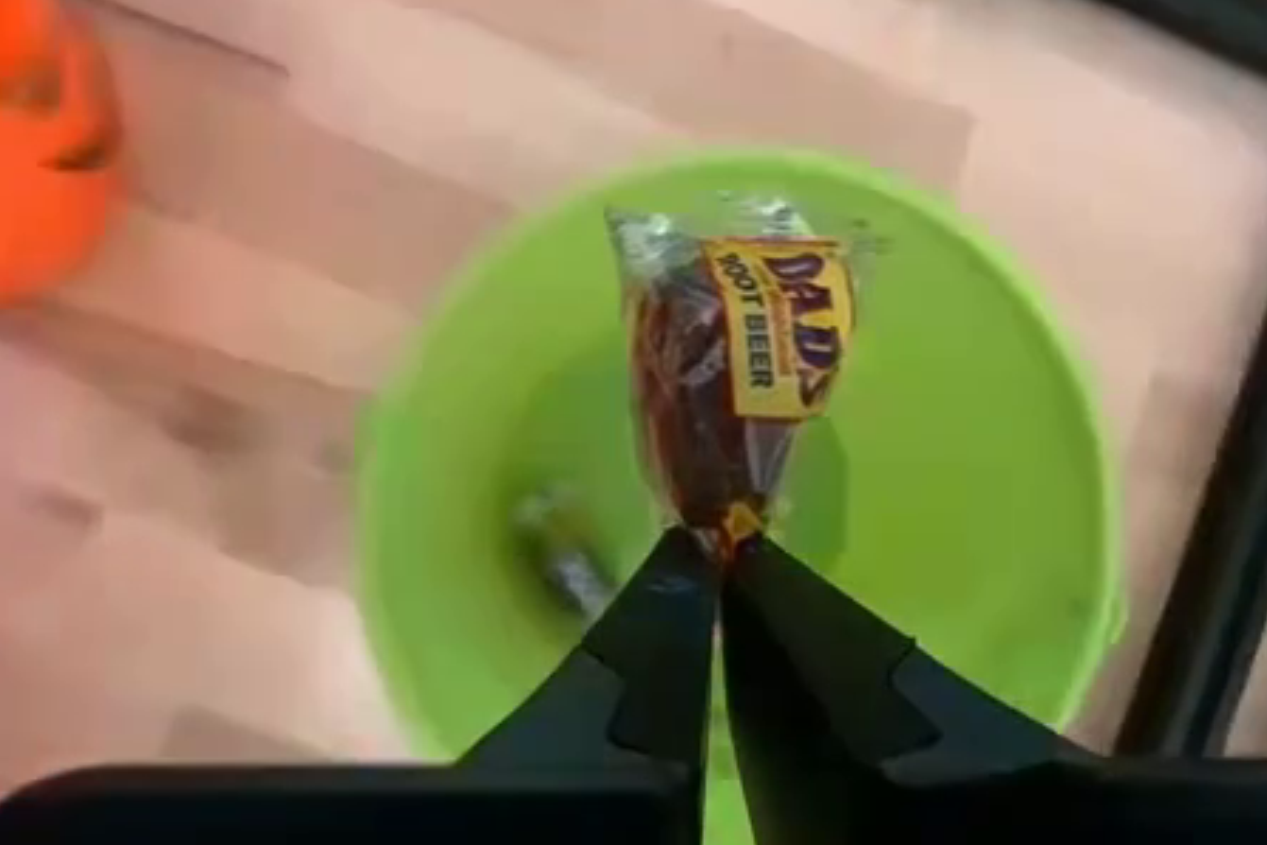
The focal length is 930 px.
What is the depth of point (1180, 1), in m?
0.296
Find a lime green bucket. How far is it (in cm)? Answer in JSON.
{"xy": [948, 514], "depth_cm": 23.5}
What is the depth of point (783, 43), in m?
0.296
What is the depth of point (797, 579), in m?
0.090
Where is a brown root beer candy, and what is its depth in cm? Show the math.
Location: (741, 304)
Opposite edges: (632, 389), (840, 361)
Size in the image = sqrt((840 - 632)^2 + (389 - 361)^2) = 210 px
Physical size: about 2.4 cm
Distance from the camera = focal length * physical size / size in the image = 930 * 2.4 / 210 = 10.6 cm
